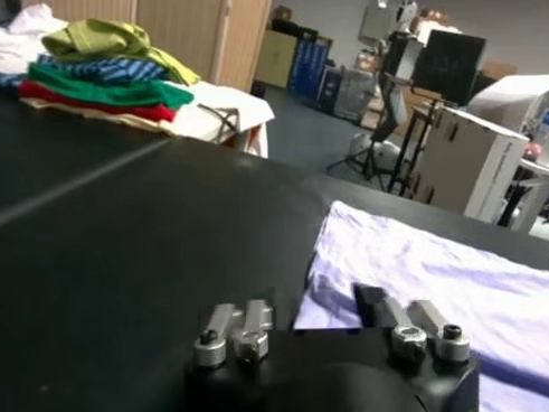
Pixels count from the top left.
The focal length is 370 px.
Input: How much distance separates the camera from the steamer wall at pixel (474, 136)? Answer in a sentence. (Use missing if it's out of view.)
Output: missing
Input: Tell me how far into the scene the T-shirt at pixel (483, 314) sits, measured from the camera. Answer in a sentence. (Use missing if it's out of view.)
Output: The T-shirt at pixel (483, 314) has a depth from the camera of 0.32 meters.
